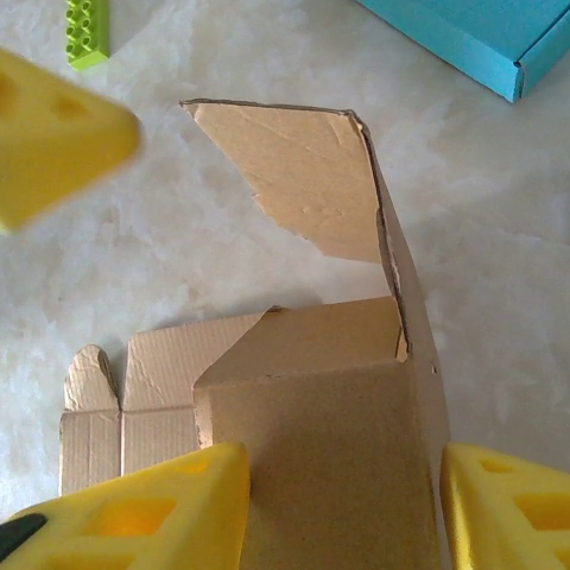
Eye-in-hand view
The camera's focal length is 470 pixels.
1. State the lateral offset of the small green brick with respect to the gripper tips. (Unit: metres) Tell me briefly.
Looks like 0.193 meters to the left.
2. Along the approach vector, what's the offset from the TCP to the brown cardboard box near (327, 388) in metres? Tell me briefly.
0.006 meters along the approach axis.
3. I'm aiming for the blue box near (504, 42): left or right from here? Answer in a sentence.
For the blue box near (504, 42), it's right.
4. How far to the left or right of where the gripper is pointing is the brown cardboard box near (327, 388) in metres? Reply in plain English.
0.004 meters to the left to line up with the brown cardboard box near (327, 388).
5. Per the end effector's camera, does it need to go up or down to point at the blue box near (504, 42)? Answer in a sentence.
It has to go up to point at the blue box near (504, 42).
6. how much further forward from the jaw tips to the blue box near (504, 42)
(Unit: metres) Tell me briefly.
The blue box near (504, 42): 0.185 meters.
